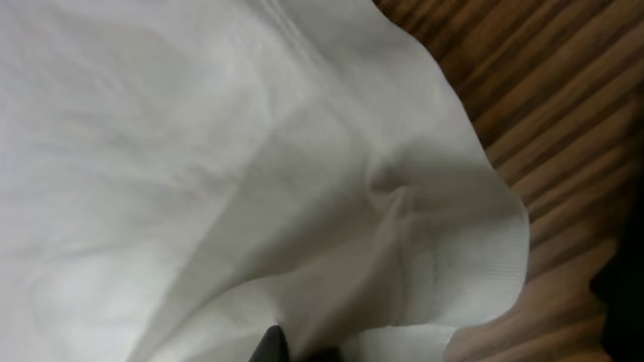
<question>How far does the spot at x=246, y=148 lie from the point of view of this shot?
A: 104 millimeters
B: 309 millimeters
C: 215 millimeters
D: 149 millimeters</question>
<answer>D</answer>
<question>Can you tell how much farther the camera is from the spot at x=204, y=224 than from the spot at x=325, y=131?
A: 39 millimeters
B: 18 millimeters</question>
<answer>A</answer>
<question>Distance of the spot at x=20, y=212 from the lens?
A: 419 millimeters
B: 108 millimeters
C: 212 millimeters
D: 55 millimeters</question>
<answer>C</answer>
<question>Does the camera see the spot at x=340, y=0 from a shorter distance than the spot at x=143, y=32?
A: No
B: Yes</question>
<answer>B</answer>
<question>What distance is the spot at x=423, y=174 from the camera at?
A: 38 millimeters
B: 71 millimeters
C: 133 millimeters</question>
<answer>C</answer>
